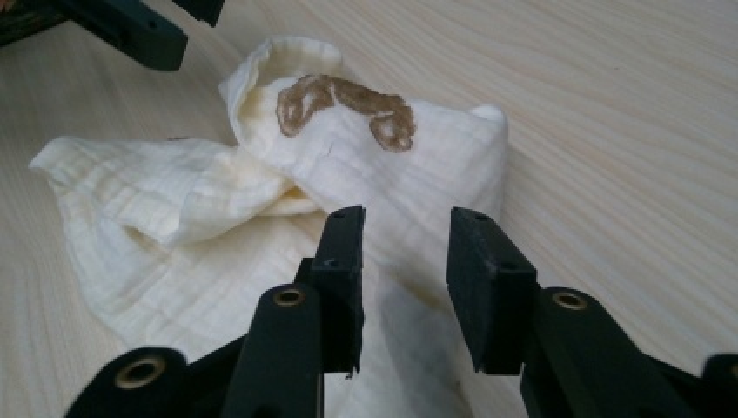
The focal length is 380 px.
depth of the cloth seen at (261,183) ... 6.3in.
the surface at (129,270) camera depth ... 6.7in.
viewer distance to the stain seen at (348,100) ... 6.1in.
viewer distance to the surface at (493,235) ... 3.3in.
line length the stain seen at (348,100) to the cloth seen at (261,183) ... 2.0in.
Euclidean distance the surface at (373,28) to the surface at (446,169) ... 5.7in.
